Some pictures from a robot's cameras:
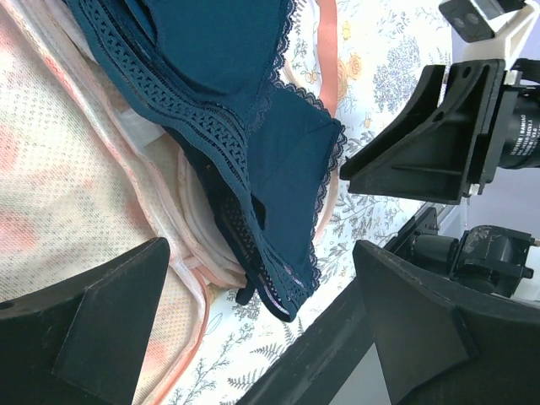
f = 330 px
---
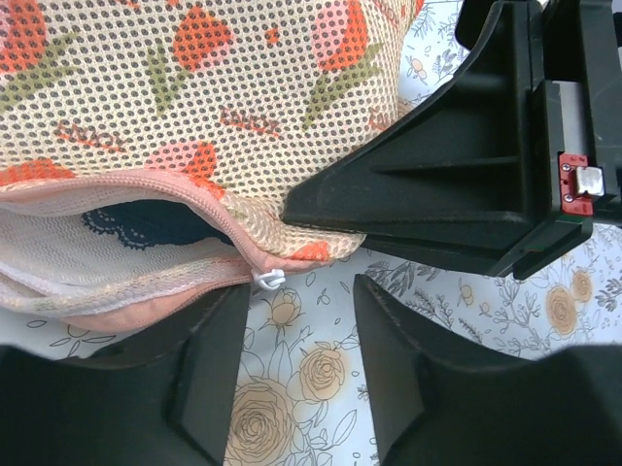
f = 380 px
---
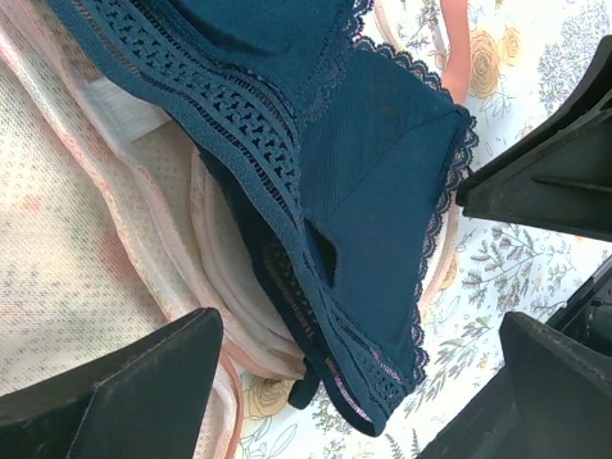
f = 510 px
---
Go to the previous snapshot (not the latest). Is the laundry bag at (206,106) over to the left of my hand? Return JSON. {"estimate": true}
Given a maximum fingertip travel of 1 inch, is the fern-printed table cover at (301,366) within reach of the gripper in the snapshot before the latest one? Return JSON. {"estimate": false}
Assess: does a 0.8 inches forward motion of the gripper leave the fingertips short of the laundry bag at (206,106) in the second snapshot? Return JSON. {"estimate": true}
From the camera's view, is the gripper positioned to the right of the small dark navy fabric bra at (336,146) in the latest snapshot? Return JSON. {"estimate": true}
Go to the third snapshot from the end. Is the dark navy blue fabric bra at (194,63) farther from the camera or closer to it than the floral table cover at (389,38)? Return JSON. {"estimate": "closer"}
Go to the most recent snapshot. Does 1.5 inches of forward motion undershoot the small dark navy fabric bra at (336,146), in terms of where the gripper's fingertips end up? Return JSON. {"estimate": true}
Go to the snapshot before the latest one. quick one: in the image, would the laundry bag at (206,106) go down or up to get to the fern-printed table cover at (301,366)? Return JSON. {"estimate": "down"}
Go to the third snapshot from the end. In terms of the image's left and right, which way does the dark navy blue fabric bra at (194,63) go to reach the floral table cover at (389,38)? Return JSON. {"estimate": "right"}
